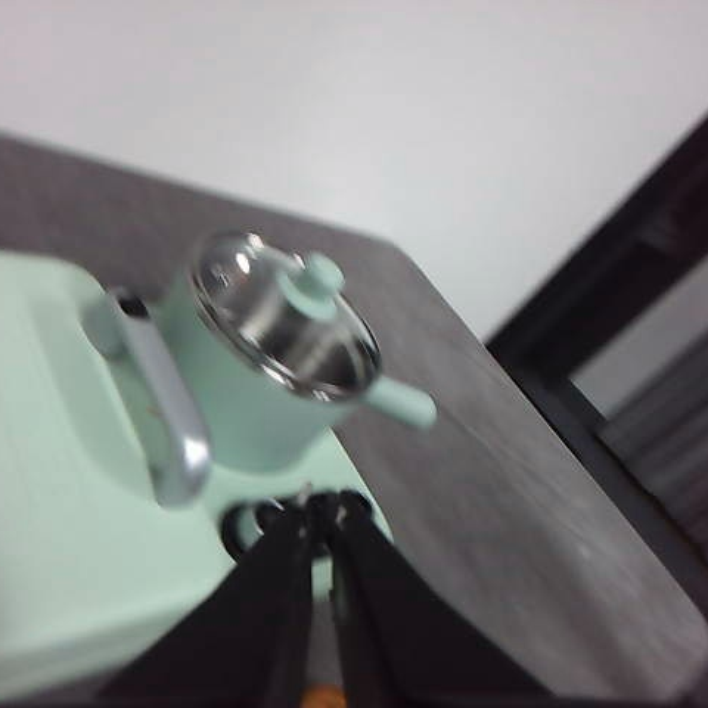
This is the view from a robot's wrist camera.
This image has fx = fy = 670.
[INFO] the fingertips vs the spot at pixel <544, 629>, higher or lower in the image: higher
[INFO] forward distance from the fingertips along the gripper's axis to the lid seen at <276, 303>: 33 cm
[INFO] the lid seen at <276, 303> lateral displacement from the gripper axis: left 3 cm
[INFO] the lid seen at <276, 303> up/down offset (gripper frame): down 5 cm
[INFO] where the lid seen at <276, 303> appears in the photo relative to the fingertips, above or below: above
